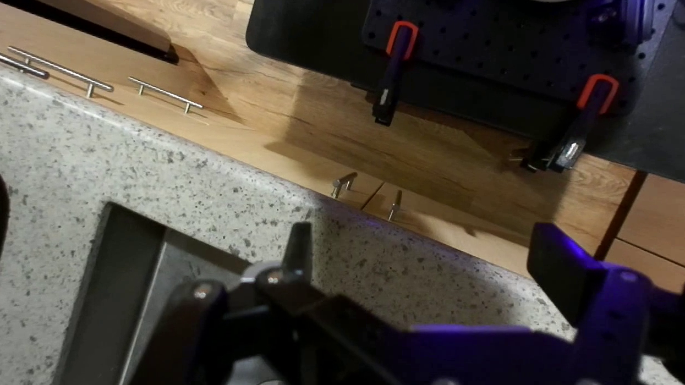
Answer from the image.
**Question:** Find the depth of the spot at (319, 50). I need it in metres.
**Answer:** The spot at (319, 50) sits about 0.488 m away.

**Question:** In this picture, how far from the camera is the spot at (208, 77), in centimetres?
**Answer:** I'd estimate 128.9 cm.

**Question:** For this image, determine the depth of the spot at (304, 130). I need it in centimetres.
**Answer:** Close to 125.5 cm.

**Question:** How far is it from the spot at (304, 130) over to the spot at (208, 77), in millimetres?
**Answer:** Looks like 355 mm.

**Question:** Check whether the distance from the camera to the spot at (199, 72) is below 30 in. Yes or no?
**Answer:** no

